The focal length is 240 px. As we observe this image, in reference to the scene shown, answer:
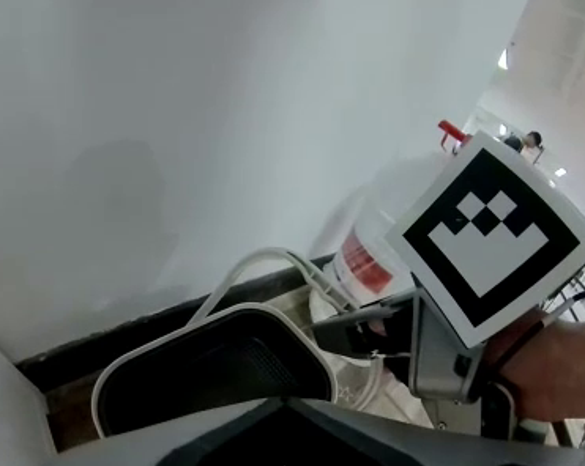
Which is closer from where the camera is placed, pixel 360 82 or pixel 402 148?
pixel 360 82

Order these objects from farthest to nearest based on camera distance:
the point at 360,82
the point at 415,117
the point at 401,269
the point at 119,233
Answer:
the point at 415,117
the point at 401,269
the point at 360,82
the point at 119,233

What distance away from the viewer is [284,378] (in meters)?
0.30

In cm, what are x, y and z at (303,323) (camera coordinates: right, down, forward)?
(2.9, 22.2, 55.4)

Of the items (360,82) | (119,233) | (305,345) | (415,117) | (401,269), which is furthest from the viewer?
(415,117)

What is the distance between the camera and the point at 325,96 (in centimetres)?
32.2

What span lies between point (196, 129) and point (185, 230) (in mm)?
129

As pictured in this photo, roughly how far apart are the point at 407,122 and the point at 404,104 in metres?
0.06

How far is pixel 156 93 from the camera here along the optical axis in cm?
18.8

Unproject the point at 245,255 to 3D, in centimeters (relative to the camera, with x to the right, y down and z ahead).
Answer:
(-8.3, 3.9, 41.4)

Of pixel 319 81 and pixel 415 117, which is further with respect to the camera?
pixel 415 117

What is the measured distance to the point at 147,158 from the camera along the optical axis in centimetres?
21.5

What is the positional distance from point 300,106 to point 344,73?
0.09 metres

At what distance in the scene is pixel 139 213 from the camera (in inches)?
9.43

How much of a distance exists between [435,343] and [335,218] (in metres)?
0.47

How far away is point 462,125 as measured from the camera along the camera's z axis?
2.487 ft

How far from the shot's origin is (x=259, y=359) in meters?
0.31

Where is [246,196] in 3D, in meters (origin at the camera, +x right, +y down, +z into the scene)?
(-0.064, -0.053, 0.339)

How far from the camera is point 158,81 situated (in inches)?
7.19

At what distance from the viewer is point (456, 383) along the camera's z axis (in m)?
0.08

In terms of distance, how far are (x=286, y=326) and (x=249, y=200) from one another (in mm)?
188

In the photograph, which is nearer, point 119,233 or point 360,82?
point 119,233

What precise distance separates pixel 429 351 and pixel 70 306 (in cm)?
36.6
